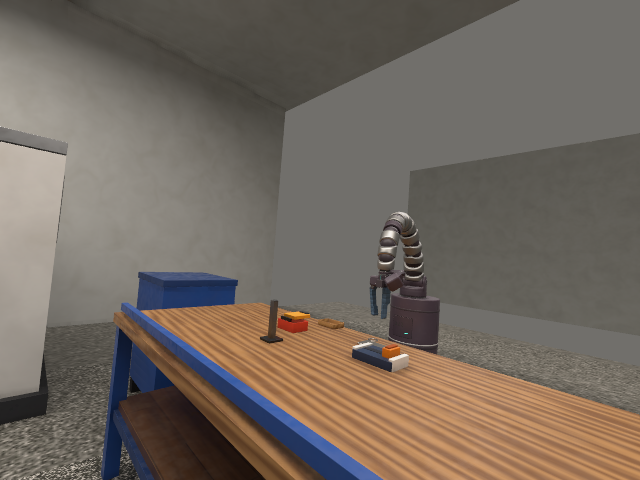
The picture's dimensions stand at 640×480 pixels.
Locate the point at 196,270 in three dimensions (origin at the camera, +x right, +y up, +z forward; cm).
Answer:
(-226.6, -56.0, 550.6)

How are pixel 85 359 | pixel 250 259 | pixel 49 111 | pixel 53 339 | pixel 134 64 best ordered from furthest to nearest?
pixel 250 259 → pixel 134 64 → pixel 49 111 → pixel 53 339 → pixel 85 359

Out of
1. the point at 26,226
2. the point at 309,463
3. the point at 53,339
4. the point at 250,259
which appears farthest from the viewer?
the point at 250,259

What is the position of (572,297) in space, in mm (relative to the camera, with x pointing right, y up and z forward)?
(6315, -1438, 7505)

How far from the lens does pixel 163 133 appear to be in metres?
5.08

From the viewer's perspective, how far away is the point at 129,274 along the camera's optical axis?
4.77 metres

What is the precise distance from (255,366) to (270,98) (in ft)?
21.40

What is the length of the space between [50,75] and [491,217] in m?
10.20

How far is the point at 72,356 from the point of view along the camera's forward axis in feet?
10.40

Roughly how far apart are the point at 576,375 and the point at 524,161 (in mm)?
6694

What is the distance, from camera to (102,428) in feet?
6.56

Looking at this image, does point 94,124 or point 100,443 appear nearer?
point 100,443

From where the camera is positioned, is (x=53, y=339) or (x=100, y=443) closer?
(x=100, y=443)

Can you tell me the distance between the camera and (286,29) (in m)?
4.44

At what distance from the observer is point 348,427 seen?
70.1 cm

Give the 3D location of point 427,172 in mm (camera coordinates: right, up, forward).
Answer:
(3791, 2381, 10583)

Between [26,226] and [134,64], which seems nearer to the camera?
[26,226]

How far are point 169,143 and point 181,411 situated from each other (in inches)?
188.56

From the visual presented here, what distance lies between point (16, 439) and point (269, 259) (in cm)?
490.8

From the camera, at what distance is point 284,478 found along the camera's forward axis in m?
0.55

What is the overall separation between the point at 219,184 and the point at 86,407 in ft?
13.94

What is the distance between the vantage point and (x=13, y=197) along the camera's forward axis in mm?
2027

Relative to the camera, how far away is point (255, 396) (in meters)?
0.69
